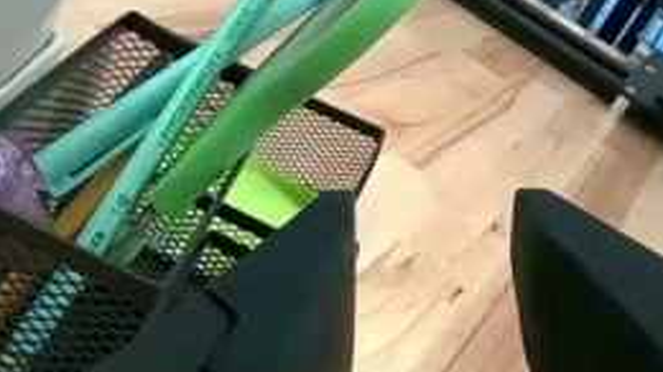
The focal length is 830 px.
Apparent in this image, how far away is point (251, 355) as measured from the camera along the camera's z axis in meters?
0.066

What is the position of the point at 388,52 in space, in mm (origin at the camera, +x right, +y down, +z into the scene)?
(43, -100, 604)

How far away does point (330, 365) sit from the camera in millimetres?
84

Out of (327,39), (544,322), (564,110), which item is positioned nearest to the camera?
(544,322)

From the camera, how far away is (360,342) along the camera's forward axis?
1.130 ft

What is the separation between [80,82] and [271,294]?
17.5 cm

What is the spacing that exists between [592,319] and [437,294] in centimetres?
31.6

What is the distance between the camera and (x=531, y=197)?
0.102 m

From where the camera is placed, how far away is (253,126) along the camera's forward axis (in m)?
0.203

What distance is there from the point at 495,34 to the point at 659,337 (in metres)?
0.714

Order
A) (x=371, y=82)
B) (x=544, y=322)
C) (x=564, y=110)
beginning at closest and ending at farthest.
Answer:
1. (x=544, y=322)
2. (x=371, y=82)
3. (x=564, y=110)

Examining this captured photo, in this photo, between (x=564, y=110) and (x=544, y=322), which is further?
(x=564, y=110)

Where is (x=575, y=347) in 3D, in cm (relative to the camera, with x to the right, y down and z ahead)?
(2.4, 1.6, 8.4)

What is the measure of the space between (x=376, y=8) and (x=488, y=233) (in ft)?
0.929

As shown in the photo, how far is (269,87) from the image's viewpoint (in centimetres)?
19.8

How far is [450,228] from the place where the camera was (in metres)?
0.444

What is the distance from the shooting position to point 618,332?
0.073m

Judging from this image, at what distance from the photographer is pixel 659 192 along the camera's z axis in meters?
0.616

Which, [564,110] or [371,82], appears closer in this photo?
[371,82]

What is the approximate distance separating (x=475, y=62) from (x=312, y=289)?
2.018ft

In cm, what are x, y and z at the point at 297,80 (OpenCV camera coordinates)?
(-0.8, -2.6, 19.7)
